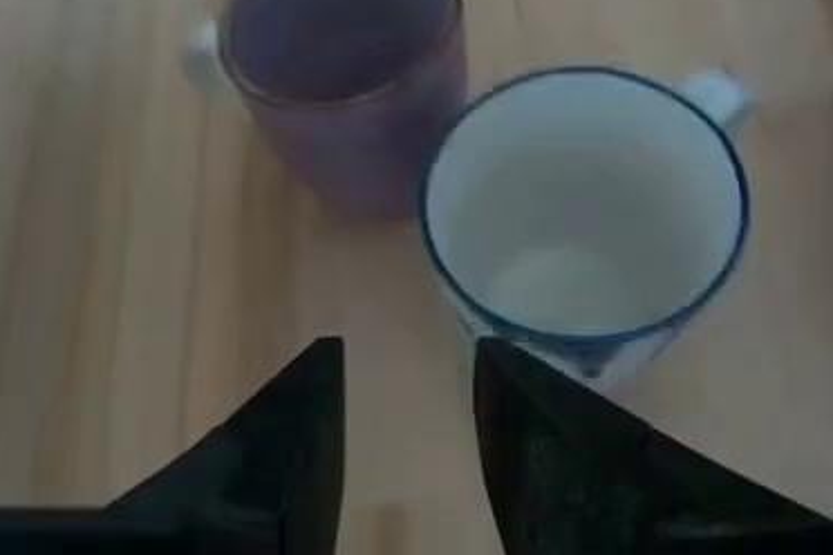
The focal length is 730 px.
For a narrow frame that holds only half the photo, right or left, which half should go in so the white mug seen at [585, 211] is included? right
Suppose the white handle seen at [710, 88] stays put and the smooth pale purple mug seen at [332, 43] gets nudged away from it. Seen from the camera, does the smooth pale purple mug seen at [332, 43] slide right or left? left
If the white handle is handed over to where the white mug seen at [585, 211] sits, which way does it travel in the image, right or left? left
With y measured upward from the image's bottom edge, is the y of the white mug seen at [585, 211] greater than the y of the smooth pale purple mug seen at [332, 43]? no
